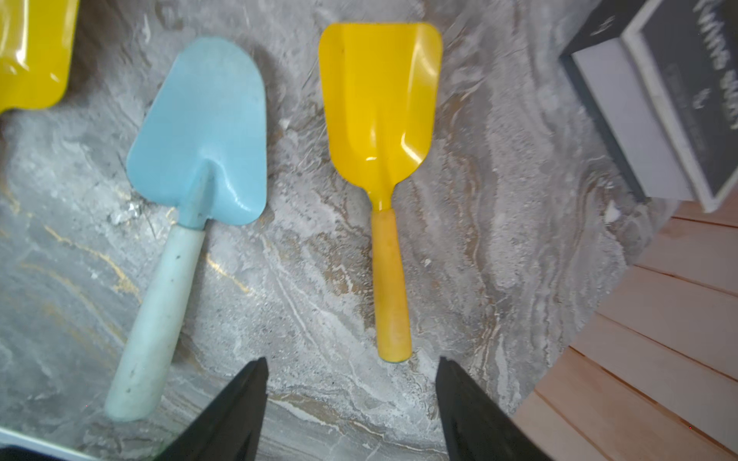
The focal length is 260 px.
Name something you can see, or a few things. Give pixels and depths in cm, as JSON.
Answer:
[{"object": "light blue shovel", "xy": [203, 132], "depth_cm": 14.7}, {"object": "small yellow shovel", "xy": [379, 111], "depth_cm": 16.5}]

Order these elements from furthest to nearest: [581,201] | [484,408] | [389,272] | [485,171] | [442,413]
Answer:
[581,201]
[485,171]
[389,272]
[442,413]
[484,408]

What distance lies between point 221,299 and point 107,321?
68 millimetres

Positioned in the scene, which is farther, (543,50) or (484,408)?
(543,50)

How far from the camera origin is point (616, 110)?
0.196m

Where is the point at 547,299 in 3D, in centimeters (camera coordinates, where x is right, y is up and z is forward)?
(18.9, -6.6, 25.0)

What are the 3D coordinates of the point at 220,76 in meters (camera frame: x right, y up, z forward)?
(-0.071, 0.075, 0.138)

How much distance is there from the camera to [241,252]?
0.174 metres

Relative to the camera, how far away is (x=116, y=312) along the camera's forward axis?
0.163 m

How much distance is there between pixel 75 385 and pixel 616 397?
1.519 feet

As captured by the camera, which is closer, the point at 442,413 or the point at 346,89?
the point at 442,413

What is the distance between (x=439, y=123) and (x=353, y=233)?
98 millimetres

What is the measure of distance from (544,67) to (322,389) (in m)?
0.294

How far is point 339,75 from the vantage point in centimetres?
15.2

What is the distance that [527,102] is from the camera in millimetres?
200

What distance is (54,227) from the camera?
0.146 m

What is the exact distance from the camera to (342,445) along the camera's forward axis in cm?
22.7

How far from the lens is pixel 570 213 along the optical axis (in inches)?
9.20
